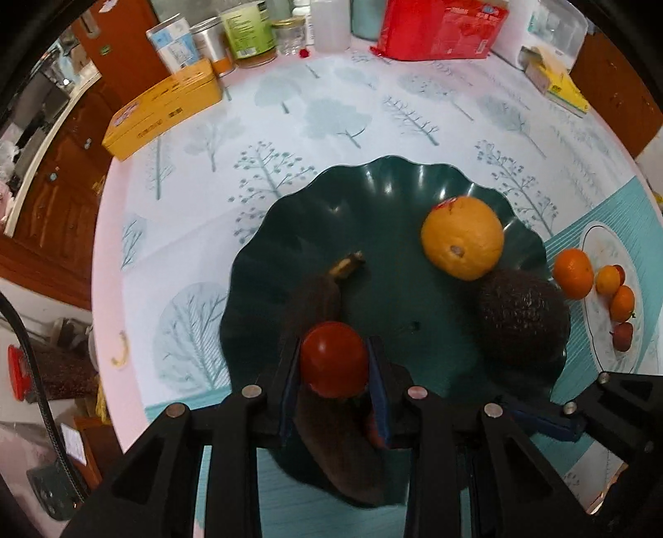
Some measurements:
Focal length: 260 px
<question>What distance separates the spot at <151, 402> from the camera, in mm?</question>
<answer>154 mm</answer>
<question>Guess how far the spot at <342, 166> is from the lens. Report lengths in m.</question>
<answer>0.170 m</answer>
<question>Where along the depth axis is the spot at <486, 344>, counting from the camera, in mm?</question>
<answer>132 mm</answer>
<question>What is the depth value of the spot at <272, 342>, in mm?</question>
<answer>148 mm</answer>
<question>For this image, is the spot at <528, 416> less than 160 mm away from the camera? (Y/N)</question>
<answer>Y</answer>
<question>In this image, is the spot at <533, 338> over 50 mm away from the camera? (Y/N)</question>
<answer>Y</answer>
